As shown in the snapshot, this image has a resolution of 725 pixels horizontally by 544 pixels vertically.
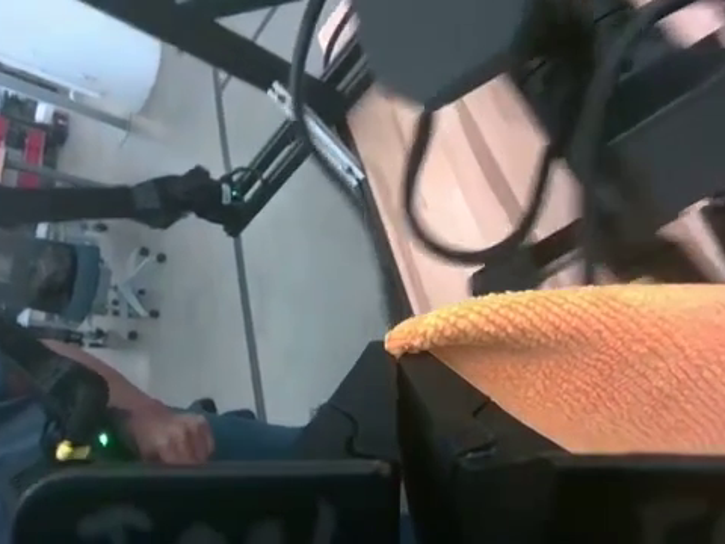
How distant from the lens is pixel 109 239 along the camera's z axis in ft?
12.611

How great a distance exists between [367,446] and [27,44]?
482.6cm

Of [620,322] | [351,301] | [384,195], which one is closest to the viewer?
[620,322]

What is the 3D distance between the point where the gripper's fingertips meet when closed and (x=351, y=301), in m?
1.780

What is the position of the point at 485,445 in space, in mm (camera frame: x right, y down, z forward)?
(16, 22, 62)

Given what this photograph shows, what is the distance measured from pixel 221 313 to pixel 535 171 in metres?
2.392

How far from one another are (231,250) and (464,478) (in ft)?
8.879

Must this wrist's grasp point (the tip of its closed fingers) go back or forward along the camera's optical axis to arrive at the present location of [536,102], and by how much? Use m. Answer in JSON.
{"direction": "forward", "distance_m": 0.100}

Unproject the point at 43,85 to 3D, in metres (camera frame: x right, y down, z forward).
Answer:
(-2.746, -1.603, 4.046)

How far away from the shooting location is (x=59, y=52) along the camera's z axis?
3.785 m

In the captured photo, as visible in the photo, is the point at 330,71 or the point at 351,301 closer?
the point at 330,71

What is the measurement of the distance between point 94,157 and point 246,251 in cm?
277.9

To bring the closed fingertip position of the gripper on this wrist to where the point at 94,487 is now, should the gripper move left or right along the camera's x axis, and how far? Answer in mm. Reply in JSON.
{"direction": "left", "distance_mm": 25}

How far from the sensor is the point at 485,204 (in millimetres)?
451

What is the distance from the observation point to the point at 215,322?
2.647 metres

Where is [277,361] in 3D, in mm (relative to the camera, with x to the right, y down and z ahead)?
(-382, 400, 2159)

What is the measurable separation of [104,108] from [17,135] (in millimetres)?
752

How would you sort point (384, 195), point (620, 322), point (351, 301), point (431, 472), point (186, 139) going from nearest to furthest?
point (431, 472)
point (620, 322)
point (384, 195)
point (351, 301)
point (186, 139)

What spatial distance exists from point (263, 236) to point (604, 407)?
241.2 cm

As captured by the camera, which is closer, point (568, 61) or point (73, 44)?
point (568, 61)

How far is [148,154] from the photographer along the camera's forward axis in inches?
154.67

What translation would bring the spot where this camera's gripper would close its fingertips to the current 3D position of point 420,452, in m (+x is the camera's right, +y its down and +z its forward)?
(0.003, 0.010, -0.031)

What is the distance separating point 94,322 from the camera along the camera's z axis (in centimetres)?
341.3

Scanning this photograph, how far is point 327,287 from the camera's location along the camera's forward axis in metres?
2.009

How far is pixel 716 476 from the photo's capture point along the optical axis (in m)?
0.036

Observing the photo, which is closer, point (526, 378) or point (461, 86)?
point (526, 378)

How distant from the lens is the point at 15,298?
2.900m
